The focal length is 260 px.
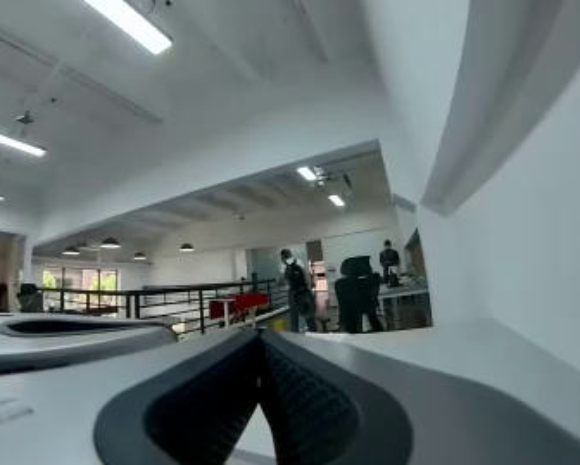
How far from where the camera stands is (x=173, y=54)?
2.187 metres

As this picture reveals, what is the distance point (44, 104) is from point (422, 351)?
471.1cm

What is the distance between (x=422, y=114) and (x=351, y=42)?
163.1 cm

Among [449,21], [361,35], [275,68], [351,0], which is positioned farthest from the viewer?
[275,68]

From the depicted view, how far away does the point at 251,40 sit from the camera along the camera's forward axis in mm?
2147

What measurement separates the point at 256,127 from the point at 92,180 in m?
3.365

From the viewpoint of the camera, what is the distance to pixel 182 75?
8.243 ft

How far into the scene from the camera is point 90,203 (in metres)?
3.790

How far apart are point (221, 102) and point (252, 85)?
0.450 m

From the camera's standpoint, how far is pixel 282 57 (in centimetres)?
242.5

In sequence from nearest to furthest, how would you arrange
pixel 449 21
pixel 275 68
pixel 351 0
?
1. pixel 449 21
2. pixel 351 0
3. pixel 275 68

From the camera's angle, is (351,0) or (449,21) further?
(351,0)

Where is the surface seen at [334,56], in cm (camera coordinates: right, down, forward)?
(46.9, -174.6, 226.0)

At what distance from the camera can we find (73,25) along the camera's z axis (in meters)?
1.507

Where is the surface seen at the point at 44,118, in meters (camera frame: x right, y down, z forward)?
(-3.681, -1.628, 2.716)

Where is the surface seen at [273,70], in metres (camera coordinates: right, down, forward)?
(-0.164, -1.815, 2.588)

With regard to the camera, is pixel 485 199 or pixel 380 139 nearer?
pixel 485 199

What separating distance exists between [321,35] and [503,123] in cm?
199.6

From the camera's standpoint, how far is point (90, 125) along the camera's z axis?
3167 mm

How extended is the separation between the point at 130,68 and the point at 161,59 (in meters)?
0.396

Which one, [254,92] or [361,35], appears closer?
[361,35]

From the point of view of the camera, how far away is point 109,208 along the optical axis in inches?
139.10

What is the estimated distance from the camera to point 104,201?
11.873 feet
